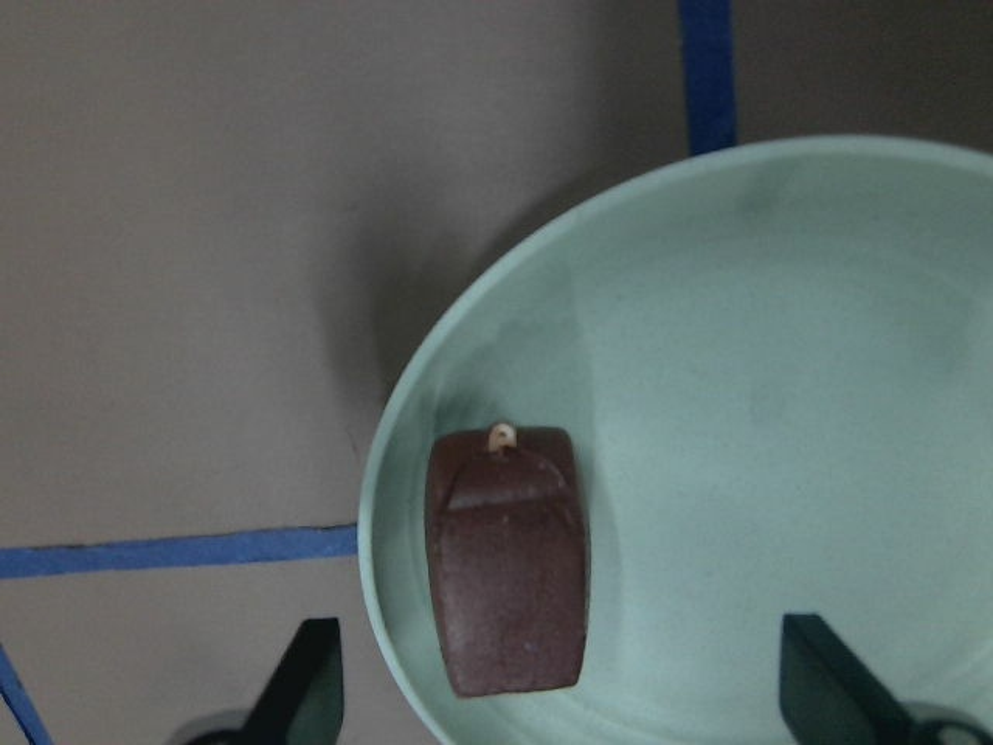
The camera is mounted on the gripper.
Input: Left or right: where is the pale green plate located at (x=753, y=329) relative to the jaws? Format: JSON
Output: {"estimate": "right"}
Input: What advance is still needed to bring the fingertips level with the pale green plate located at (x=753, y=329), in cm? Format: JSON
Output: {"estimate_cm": 1.4}
